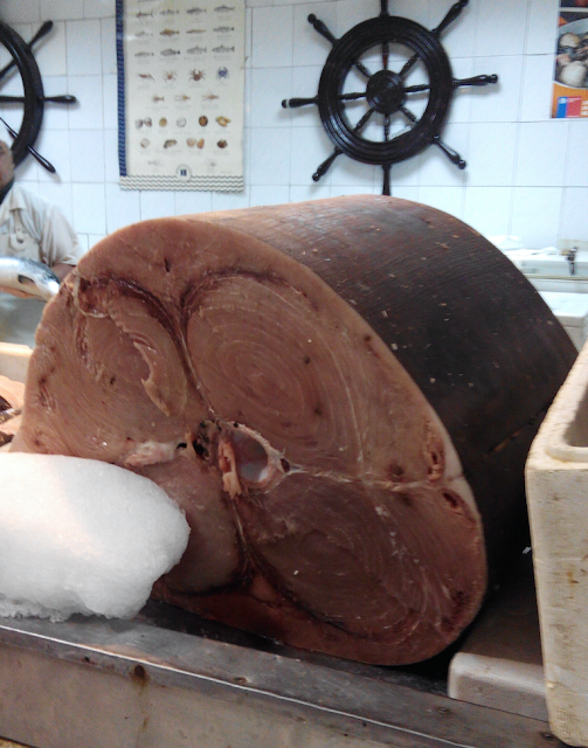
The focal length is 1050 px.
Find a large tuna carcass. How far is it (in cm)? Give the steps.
Location: (312, 410)
Edge pixels: (60, 293), (523, 513)
Size in the image = √((523 − 60)² + (513 − 293)²) = 513 px
True size ≈ 58.0 cm
Distance from the camera = focal length × true size ÷ size in the image = 1050 × 58.0 ÷ 513 = 118.7 cm
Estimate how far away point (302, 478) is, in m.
1.185
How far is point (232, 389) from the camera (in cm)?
118.6
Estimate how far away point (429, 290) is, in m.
1.191
